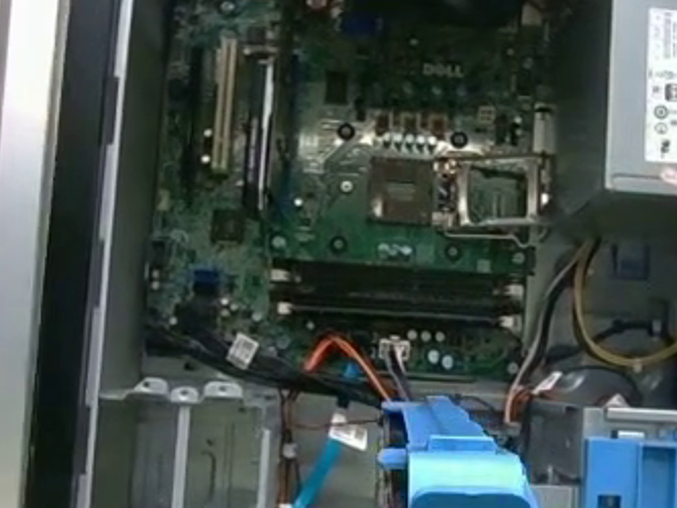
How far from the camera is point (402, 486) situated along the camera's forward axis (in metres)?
0.123

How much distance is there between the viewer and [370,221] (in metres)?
0.532

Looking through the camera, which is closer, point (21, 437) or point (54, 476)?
point (54, 476)

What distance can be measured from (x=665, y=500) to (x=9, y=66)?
49.5 centimetres

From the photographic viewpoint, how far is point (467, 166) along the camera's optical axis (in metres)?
0.529

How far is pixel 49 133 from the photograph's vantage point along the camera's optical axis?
0.569 meters

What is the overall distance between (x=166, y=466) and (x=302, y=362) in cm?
11.4

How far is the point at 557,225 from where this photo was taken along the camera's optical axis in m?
0.491

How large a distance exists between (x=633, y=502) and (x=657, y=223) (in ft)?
0.568

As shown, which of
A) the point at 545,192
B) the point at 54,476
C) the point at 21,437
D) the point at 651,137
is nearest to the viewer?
the point at 54,476

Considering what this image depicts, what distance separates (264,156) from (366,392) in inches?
5.78

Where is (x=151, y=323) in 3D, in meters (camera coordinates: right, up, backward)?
(-0.116, -0.044, -0.515)

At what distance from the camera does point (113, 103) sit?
38.9 centimetres

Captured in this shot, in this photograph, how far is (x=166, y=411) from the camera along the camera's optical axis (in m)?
0.531

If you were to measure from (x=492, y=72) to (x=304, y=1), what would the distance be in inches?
5.19

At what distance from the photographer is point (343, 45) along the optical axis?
0.550 m

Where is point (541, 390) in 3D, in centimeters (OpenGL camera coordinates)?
(11.5, -7.7, -44.6)

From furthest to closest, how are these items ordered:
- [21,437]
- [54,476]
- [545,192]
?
[21,437], [545,192], [54,476]

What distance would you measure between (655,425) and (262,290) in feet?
0.855

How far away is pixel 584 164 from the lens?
433mm

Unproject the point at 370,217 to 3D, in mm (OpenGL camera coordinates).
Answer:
(21, 23, -530)

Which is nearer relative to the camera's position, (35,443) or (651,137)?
(35,443)

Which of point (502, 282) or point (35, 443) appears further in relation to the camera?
point (502, 282)
